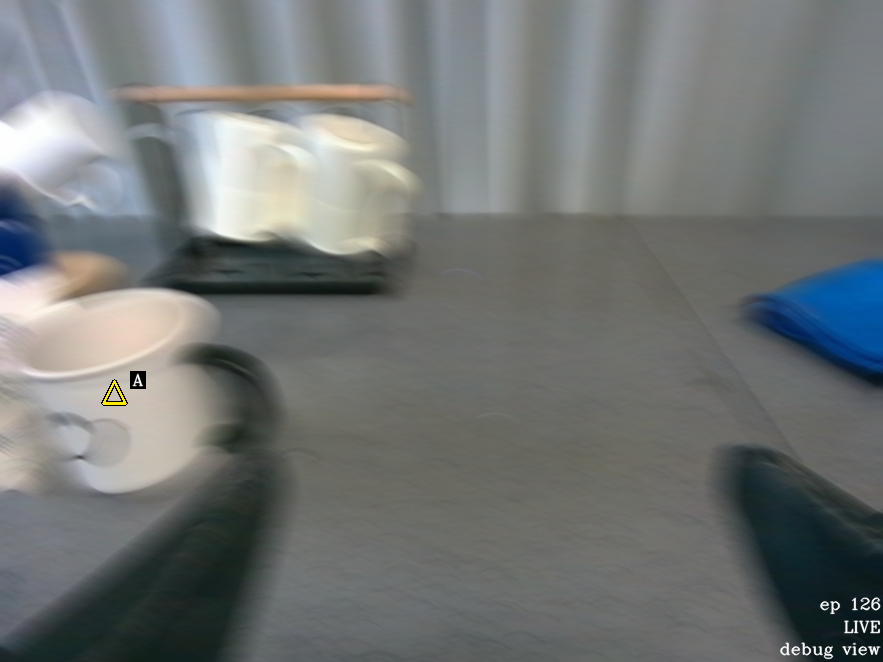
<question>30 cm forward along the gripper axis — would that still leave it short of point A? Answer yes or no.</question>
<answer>No</answer>
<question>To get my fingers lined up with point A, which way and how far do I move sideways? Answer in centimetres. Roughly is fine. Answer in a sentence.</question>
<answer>Measured left/right from the fingertips, point A sits 17 cm left.</answer>
